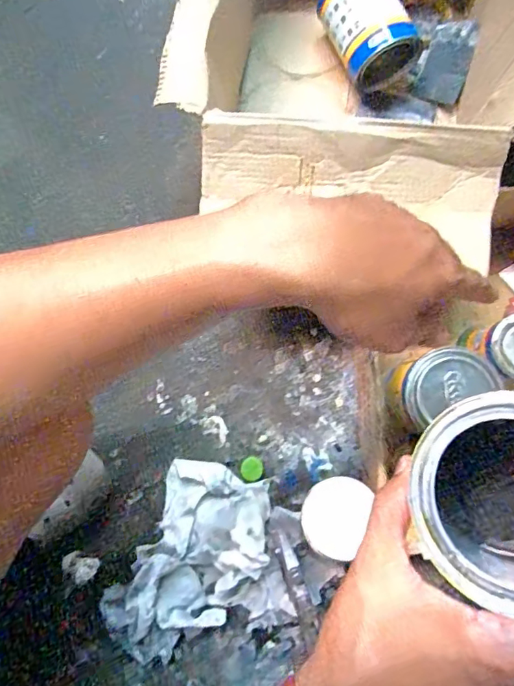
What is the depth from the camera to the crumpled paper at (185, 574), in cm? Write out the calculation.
Edges: (172, 462), (171, 656)
Actual span parallel to the image plane ≈ 23.7 cm
Span in pixels = √((172 − 171)² + (656 − 462)²) = 194 px
Focal length ≈ 490 px
Depth = focal length × actual span ÷ span in pixels = 490 × 23.7 ÷ 194 = 59.9 cm
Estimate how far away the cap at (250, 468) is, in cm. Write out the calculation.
Edges: (252, 456), (252, 482)
Actual span parallel to the image plane ≈ 3.5 cm
Span in pixels = 482 − 456 = 26 px
Depth = focal length × actual span ÷ span in pixels = 490 × 3.5 ÷ 26 = 66.0 cm
